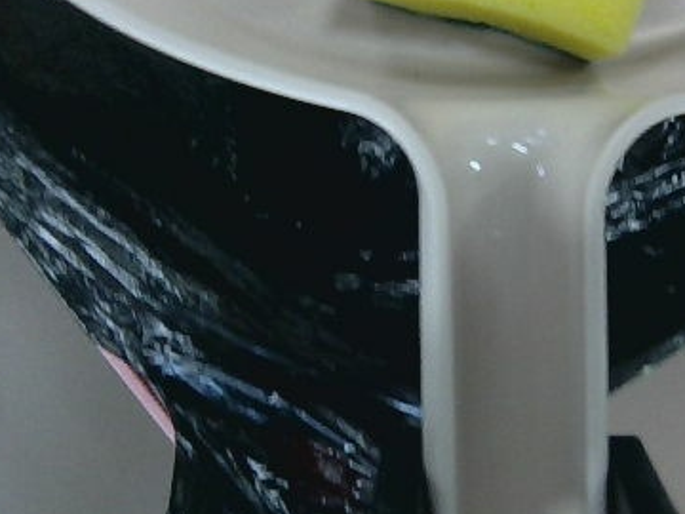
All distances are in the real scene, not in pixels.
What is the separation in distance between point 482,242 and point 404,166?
0.394ft

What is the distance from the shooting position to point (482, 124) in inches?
6.02

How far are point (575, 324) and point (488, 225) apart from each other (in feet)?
0.07

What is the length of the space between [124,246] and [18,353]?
0.14 meters

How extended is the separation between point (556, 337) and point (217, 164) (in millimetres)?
162

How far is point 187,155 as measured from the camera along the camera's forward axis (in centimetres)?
28.3

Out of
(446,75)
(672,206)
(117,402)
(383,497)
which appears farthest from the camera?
(117,402)

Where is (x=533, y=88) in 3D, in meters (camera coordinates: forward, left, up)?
(0.174, -0.038, 0.033)

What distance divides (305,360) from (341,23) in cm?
11.9

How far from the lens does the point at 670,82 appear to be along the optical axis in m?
0.17

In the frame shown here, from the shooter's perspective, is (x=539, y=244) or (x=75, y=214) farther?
(x=75, y=214)

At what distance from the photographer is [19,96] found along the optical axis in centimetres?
27.6

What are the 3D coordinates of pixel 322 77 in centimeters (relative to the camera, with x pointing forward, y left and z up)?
(17.1, 0.4, 3.4)

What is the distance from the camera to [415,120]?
154 millimetres

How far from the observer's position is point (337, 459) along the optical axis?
0.28 metres

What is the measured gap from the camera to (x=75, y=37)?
0.923 feet

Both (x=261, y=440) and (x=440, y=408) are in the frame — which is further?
(x=261, y=440)

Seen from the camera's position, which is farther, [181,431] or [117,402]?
[117,402]

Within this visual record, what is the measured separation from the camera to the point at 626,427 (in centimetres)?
37.2

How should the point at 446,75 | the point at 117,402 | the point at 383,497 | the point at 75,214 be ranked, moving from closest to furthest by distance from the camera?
the point at 383,497
the point at 446,75
the point at 75,214
the point at 117,402

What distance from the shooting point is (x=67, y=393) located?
39.2 cm

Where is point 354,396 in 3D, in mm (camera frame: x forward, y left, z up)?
(281, -4, -44)

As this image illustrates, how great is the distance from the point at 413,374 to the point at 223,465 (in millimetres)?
65
